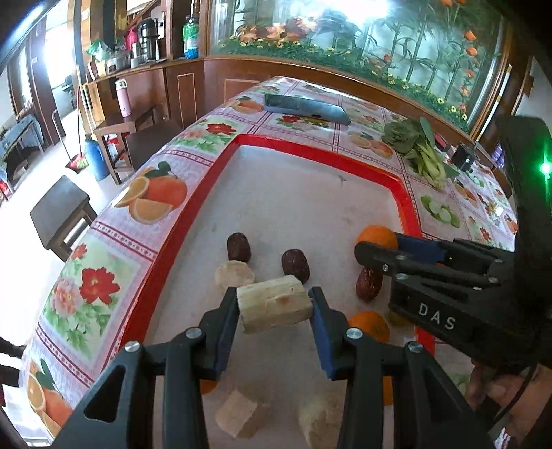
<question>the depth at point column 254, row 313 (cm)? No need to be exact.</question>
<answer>10 centimeters</answer>
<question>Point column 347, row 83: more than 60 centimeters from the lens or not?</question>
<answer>yes</answer>
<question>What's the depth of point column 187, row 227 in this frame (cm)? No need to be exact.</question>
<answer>16 centimeters</answer>
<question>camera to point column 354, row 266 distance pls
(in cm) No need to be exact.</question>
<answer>17 centimeters</answer>
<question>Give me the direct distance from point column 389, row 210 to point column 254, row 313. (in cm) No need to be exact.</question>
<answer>20 centimeters</answer>
